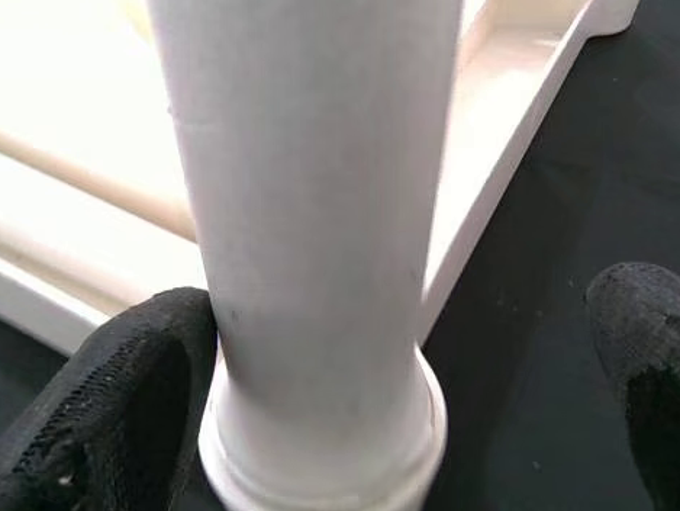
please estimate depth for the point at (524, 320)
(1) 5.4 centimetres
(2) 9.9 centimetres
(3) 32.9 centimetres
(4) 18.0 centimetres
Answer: 4
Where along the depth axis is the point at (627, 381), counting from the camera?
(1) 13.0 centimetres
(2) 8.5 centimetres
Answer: 2
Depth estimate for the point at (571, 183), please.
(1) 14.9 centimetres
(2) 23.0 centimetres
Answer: 2
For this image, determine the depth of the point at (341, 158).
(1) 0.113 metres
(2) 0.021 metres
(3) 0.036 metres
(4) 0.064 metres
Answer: 4
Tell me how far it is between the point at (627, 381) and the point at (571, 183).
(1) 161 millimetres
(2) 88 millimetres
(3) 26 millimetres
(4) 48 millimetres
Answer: 1
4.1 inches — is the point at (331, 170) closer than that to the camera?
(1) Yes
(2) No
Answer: 1
